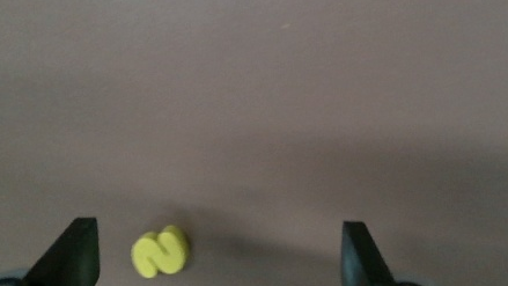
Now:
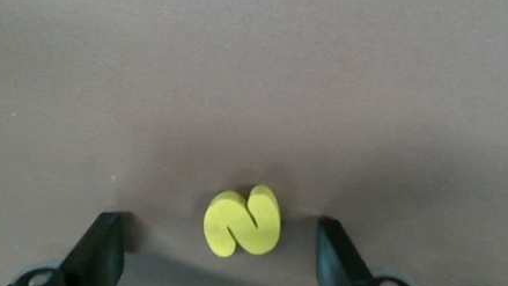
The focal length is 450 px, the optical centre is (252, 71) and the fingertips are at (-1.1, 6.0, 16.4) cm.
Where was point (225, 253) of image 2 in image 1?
[149, 275]
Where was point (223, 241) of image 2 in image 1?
[148, 267]
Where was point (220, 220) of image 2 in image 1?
[142, 253]
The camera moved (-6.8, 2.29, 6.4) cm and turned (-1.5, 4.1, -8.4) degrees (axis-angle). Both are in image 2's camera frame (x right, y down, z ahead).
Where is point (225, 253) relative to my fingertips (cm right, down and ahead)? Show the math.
Same point in image 1: (149, 275)
Lens distortion: small
Corrected for the turn = (149, 275) rotated by (1.5, -4.1, 8.4) degrees = (88, 246)
Disparity in x = 88 - 225 = -137 px
Pixels from centre = 88 - 252 = -164 px
Depth = (focal length * move right - pixels from centre * move ahead) / disparity = (450 * (-6.8) - (-164) * 6.4) / (-137) = (-3060 - (-1049.6)) / (-137) = -2010.4 / (-137) = 14.7 cm
Right of the camera = (x - centre x) * depth / focal length = (225 - 252) * 14.7 / 450 = -0.9 cm
Down from the camera = (y - centre y) * depth / focal length = (253 - 71) * 14.7 / 450 = 5.9 cm
Offset = (right, down, depth) - fingertips = (-0.9, 5.9, 14.7) - (-1.1, 6.0, 16.4) = (0.2, -0.1, -1.7) cm
If I closed now, would that point be between the fingertips? yes
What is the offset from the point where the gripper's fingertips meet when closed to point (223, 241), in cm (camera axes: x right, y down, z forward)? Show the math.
Same point in image 1: (148, 267)
Lens distortion: small
Corrected for the turn = (148, 267) rotated by (1.5, -4.1, 8.4) degrees = (88, 237)
Disparity in x = 88 - 223 = -135 px
Pixels from centre = 88 - 252 = -164 px
Depth = (focal length * move right - pixels from centre * move ahead) / disparity = (450 * (-6.8) - (-164) * 6.4) / (-135) = (-3060 - (-1049.6)) / (-135) = -2010.4 / (-135) = 14.9 cm
Right of the camera = (x - centre x) * depth / focal length = (223 - 252) * 14.9 / 450 = -1.0 cm
Down from the camera = (y - centre y) * depth / focal length = (241 - 71) * 14.9 / 450 = 5.6 cm
Offset = (right, down, depth) - fingertips = (-1.0, 5.6, 14.9) - (-1.1, 6.0, 16.4) = (0.1, -0.4, -1.5) cm
If I closed now, would that point be between the fingertips? yes
